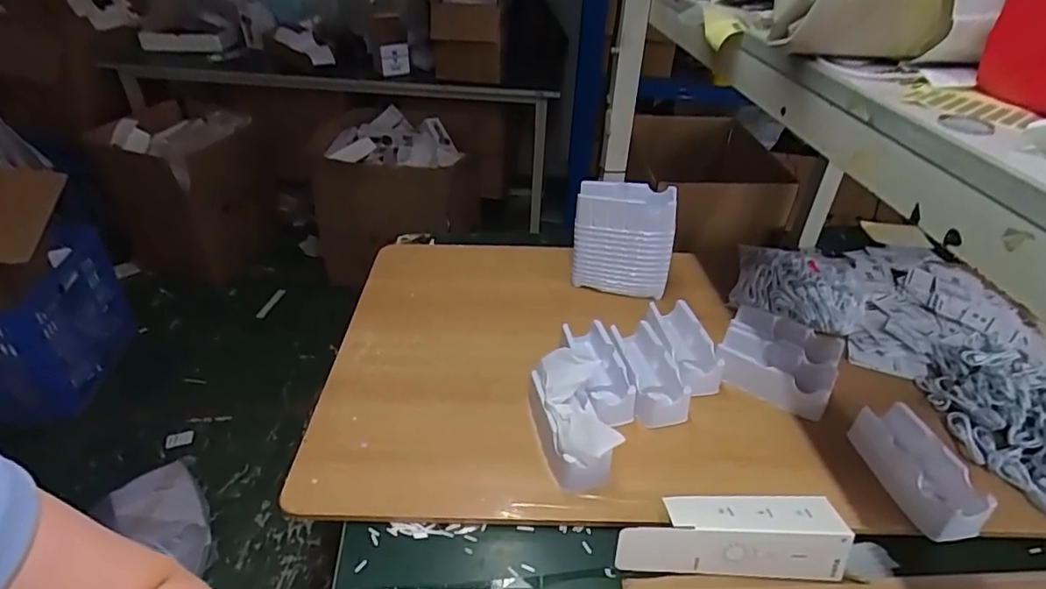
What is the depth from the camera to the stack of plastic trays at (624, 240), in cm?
99.1
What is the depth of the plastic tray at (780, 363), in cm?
87.7
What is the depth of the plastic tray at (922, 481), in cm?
71.5
